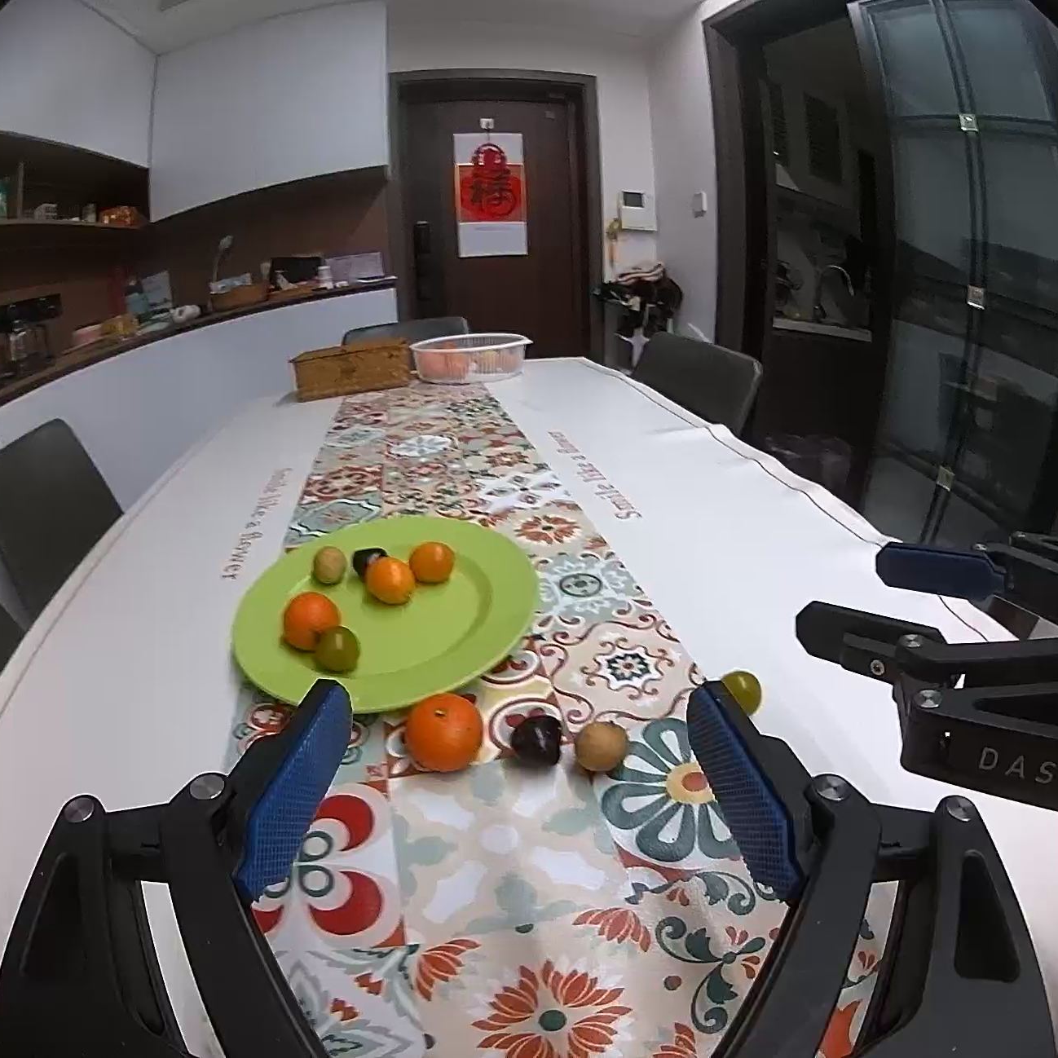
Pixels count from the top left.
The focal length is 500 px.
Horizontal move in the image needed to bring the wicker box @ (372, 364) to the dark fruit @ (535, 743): right.
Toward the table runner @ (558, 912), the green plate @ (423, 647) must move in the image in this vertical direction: down.
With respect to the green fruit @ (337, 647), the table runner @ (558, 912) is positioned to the right in the frame.
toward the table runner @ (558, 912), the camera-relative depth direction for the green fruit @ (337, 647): closer
